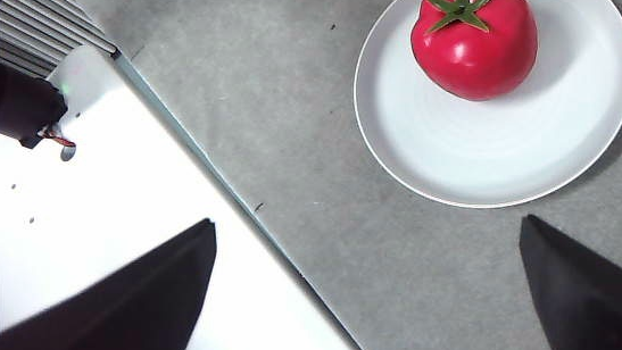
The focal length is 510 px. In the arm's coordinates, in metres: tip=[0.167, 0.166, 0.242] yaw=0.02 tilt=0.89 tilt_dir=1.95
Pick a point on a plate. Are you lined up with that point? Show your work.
Plate: pixel (507, 150)
Spot straight below the gripper: (512, 308)
Error right in the image ≈ 0.009 m
Error up in the image ≈ 0.096 m
Image right, in the arm's axes = (cos(yaw), sin(yaw)) = (cos(0.02), sin(0.02)) = (1.000, 0.020)
Image up, in the arm's axes = (-sin(yaw), cos(yaw)) = (-0.020, 1.000)
Move = error right × image right + error up × image up = 0.009 × (1.000, 0.020) + 0.096 × (-0.020, 1.000) = (0.007, 0.096) m
Target = tip + move = (0.167, 0.166) + (0.007, 0.096) = (0.174, 0.262) m
Length of the move = √(0.007² + 0.096²) = 0.096 m
Lined up (within 0.02 m)? 0.096 ≥ 0.02, so no
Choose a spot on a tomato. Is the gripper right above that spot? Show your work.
Tomato: pixel (474, 43)
Spot straight below the gripper: (512, 308)
Error right in the image ≈ 0.005 m (as if seen from straight overhead; perspective puts the point's pixel left of the landing spot)
Error up in the image ≈ 0.140 m
Image right, in the arm's axes = (cos(yaw), sin(yaw)) = (cos(0.02), sin(0.02)) = (1.000, 0.020)
Image up, in the arm's axes = (-sin(yaw), cos(yaw)) = (-0.020, 1.000)
Move = error right × image right + error up × image up = 0.005 × (1.000, 0.020) + 0.140 × (-0.020, 1.000) = (0.002, 0.140) m
Target = tip + move = (0.167, 0.166) + (0.002, 0.140) = (0.169, 0.306) m
Length of the move = √(0.002² + 0.140²) = 0.140 m
Lined up (within 0.02 m)? 0.140 ≥ 0.02, so no
